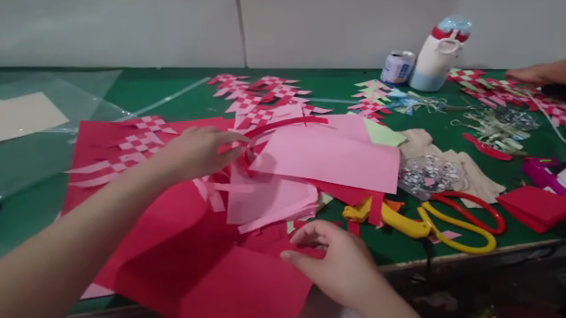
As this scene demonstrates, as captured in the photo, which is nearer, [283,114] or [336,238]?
[336,238]

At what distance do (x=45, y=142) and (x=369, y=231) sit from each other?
1.688ft

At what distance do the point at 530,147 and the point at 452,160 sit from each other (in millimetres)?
184

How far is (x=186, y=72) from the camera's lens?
698mm

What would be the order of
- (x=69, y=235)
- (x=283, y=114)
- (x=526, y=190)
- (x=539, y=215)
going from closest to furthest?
1. (x=69, y=235)
2. (x=539, y=215)
3. (x=526, y=190)
4. (x=283, y=114)

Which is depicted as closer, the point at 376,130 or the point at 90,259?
the point at 90,259

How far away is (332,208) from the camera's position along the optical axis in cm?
40.6

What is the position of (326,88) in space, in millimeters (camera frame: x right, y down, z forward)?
(96, -203, 618)

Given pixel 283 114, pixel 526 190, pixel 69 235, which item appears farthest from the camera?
pixel 283 114

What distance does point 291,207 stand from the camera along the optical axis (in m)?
0.398

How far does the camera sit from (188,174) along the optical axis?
33.4 cm

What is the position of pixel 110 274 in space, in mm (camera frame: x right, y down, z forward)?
(-168, 151, 348)

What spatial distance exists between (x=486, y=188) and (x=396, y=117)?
0.760 feet

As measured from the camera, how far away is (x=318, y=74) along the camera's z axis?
674 mm

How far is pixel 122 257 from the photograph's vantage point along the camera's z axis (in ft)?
1.173

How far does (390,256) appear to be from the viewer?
355 mm

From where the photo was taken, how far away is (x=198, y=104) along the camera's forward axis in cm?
57.7

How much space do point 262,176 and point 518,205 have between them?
362 millimetres

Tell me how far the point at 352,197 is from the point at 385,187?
1.97 inches

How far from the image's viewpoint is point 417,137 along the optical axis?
1.648 ft

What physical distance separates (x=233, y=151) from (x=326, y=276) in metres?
0.217

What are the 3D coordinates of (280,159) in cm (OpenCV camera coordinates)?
(-0.2, 0.0, 45.5)
